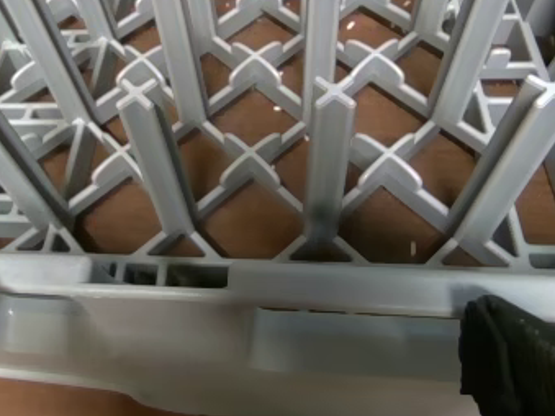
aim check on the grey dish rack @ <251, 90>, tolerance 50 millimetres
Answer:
Yes
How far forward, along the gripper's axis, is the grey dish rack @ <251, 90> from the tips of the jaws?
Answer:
About 16.5 centimetres, forward only.
